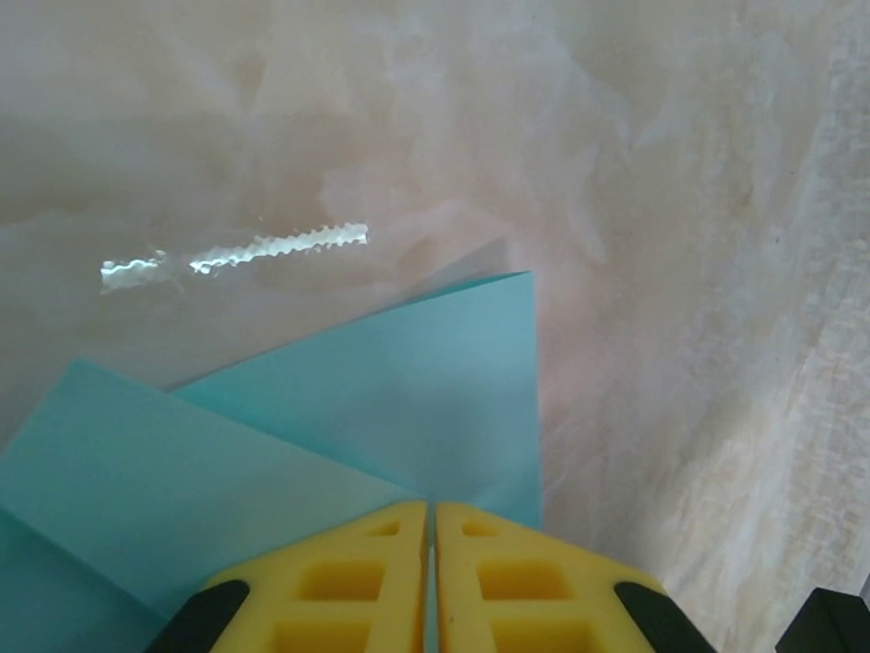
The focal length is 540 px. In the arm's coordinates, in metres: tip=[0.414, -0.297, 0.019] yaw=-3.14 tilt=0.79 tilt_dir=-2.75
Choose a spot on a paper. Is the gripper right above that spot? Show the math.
Paper: pixel (408, 396)
Spot straight below the gripper: (420, 520)
Offset right in the picture ≈ -0.004 m
Offset up in the picture ≈ 0.024 m
Picture right, in the arm's axes = (cos(yaw), sin(yaw)) = (cos(-3.14), sin(-3.14)) = (-1.000, -0.002)
Picture up, in the arm's axes = (-sin(yaw), cos(yaw)) = (0.002, -1.000)
Move = offset right × picture right + offset up × picture up = -0.004 × (-1.000, -0.002) + 0.024 × (0.002, -1.000) = (0.004, -0.024) m
New position = tip + move = (0.414, -0.297) + (0.004, -0.024) = (0.418, -0.321) m
Distance to move = √(0.004² + (-0.024)²) = 0.024 m
Lined up (within 0.02 m)? 0.024 ≥ 0.02, so no
